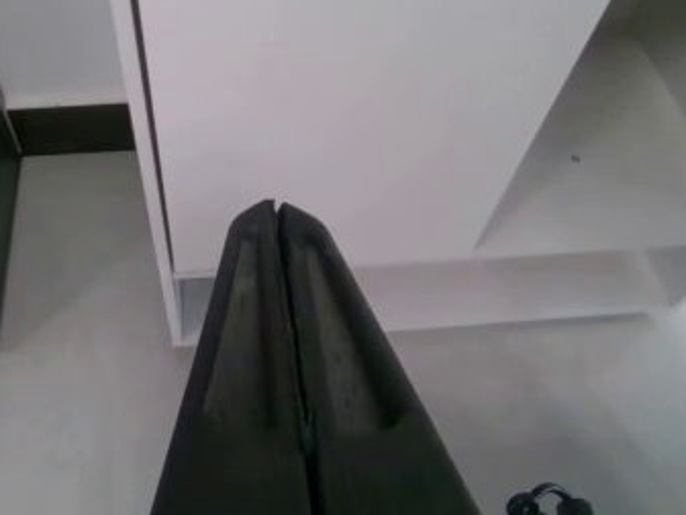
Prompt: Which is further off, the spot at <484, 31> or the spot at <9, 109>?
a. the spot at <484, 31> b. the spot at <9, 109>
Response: b

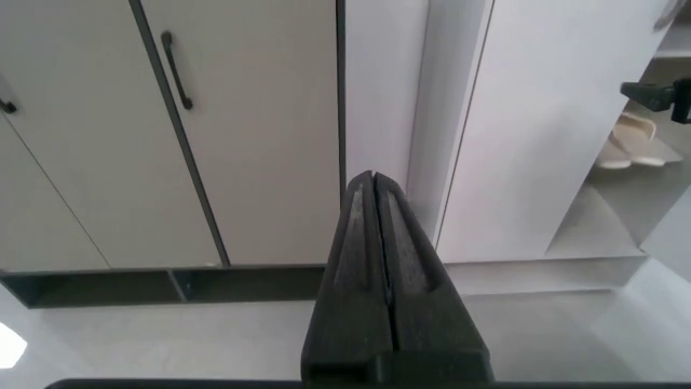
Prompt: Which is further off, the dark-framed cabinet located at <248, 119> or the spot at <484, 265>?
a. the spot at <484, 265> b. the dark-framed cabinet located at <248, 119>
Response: a

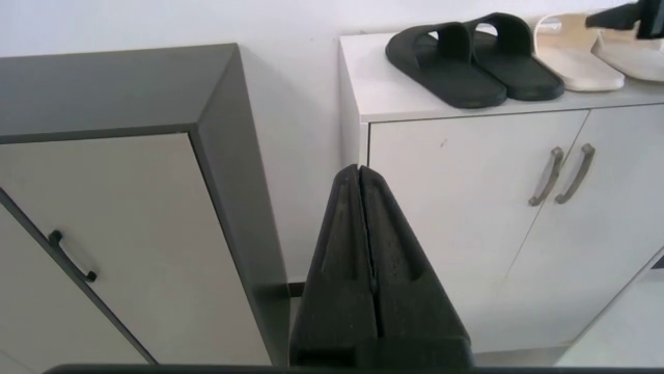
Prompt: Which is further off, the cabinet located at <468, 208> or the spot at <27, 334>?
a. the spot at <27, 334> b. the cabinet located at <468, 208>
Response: a

